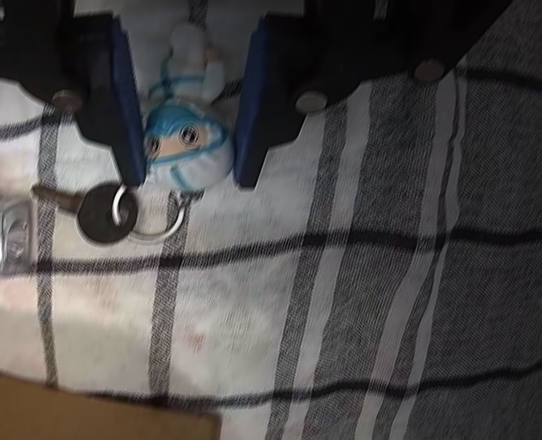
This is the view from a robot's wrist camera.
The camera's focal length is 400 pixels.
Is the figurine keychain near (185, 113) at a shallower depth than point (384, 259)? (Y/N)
Y.
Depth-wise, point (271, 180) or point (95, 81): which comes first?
Point (95, 81).
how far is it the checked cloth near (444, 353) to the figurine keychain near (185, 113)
~0.128 meters.
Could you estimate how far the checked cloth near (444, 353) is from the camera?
~0.142 meters.
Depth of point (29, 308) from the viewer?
~0.135 meters.
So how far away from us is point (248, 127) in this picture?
~0.095 meters.
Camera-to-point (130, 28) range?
~0.120 meters.
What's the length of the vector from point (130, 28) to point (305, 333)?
~0.123 meters.
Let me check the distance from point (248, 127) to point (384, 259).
~0.066 meters.
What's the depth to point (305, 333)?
~0.138 meters.
